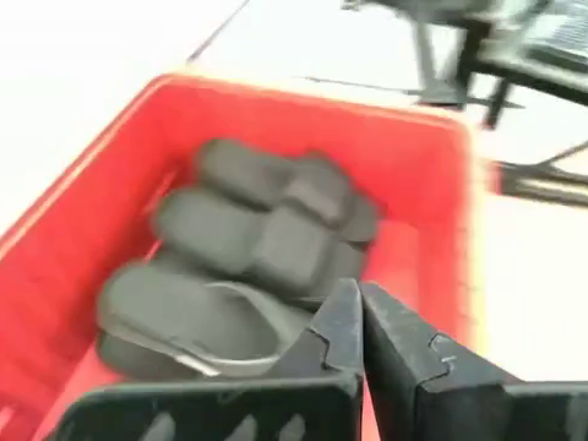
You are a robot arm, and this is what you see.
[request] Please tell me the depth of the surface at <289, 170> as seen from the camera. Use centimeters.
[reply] 53.2
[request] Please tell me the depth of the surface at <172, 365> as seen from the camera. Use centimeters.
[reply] 39.6
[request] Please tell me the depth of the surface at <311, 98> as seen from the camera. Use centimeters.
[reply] 47.9
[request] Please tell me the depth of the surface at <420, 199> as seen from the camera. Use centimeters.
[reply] 56.4
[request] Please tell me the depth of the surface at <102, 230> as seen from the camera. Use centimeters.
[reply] 46.8
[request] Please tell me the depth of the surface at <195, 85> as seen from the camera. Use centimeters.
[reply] 49.7
